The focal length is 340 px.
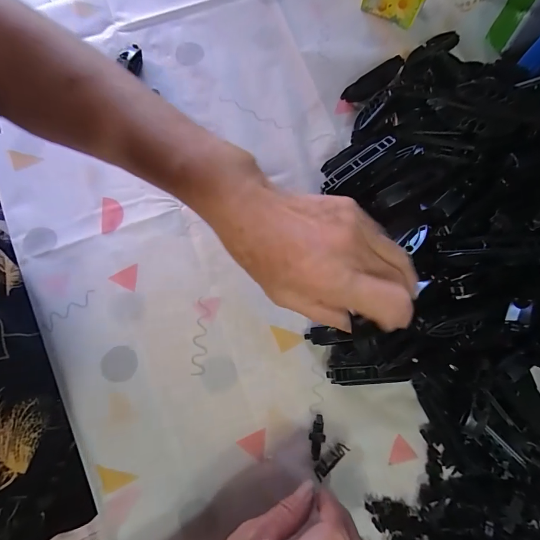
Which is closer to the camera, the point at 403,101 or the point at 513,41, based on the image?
the point at 403,101

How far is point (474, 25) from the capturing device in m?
0.376

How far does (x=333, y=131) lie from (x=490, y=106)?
0.142 metres

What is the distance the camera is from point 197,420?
298 millimetres

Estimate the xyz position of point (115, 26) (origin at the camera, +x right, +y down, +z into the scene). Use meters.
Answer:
(-0.175, -0.276, 0.380)

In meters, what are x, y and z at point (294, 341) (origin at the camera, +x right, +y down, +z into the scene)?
(0.023, 0.066, 0.311)

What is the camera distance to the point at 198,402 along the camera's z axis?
30.2 cm

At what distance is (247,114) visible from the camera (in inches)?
14.29

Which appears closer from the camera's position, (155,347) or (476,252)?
(476,252)

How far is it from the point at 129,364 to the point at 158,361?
0.025m

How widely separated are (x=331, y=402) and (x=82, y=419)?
220 millimetres

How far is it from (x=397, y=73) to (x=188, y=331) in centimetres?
35.0

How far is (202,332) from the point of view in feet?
1.036

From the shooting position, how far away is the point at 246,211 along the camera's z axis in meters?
0.206

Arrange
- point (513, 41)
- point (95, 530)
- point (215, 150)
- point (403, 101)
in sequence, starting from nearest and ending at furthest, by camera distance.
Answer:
1. point (215, 150)
2. point (403, 101)
3. point (513, 41)
4. point (95, 530)

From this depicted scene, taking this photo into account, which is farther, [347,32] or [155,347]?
[347,32]

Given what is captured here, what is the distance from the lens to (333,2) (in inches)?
15.61

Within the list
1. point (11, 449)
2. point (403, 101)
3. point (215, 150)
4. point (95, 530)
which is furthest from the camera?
point (95, 530)

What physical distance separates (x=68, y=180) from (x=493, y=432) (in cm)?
46.5

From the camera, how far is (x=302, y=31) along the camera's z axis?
1.253ft

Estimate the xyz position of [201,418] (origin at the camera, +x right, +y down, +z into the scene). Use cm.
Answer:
(-6.1, 13.2, 29.9)

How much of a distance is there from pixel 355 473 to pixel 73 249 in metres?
0.330

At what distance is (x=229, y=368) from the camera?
0.309 meters
